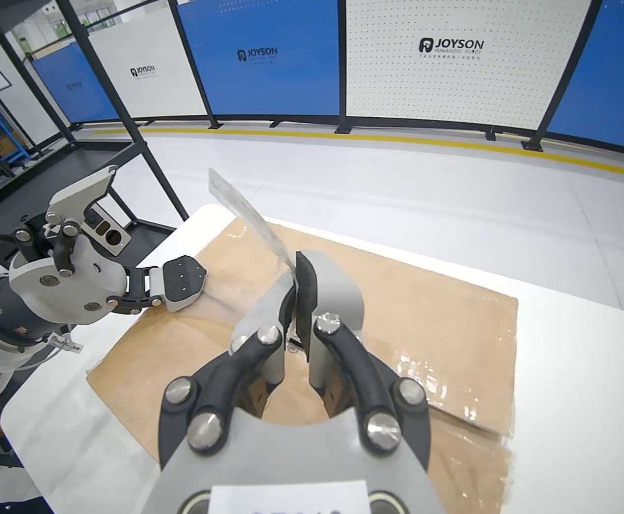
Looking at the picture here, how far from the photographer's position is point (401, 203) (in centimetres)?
151.4

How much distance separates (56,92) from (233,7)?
2879 millimetres

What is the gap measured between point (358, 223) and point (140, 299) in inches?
51.52

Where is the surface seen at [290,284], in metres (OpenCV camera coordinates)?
(-0.011, 0.014, 0.112)

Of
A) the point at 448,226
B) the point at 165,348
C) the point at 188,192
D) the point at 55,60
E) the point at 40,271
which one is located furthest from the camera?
the point at 55,60

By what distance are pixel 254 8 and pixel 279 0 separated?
0.223 metres

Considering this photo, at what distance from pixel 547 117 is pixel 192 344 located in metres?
2.523

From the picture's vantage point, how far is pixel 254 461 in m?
0.054

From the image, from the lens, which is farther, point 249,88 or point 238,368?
point 249,88

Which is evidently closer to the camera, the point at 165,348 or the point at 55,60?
the point at 165,348

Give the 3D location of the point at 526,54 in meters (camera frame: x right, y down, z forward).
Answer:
(1.387, -1.303, 1.414)

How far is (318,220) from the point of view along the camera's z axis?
4.812 ft

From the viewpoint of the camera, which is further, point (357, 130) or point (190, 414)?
point (357, 130)

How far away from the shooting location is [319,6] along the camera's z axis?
1.620m

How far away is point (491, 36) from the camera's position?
55.78 inches

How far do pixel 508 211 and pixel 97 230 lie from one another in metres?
1.831

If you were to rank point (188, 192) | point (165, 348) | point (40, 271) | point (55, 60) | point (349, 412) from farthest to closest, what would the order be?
1. point (55, 60)
2. point (188, 192)
3. point (165, 348)
4. point (40, 271)
5. point (349, 412)

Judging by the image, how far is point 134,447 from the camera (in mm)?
299

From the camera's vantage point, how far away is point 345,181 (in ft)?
5.640

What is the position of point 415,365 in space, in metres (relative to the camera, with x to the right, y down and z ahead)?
(0.077, 0.084, 0.183)

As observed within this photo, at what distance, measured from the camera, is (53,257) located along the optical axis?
14.8 cm

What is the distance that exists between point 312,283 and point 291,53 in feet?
8.141

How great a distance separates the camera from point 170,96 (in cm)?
252.0
